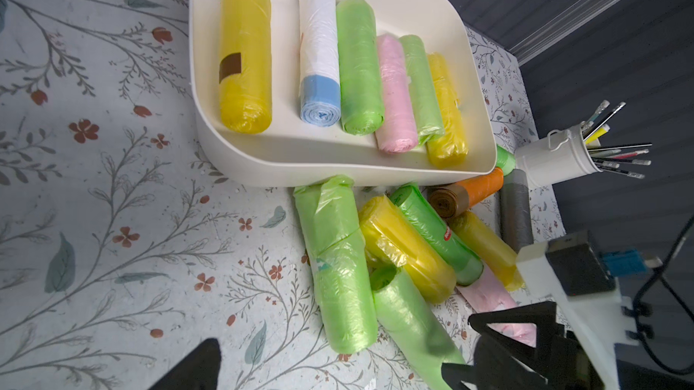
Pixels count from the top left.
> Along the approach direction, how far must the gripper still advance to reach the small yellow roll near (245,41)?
193 mm
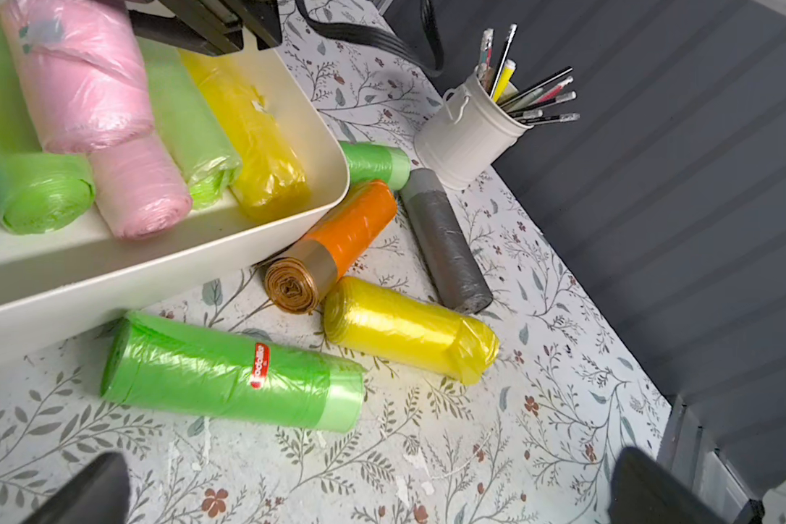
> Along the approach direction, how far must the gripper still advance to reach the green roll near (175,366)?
124 mm
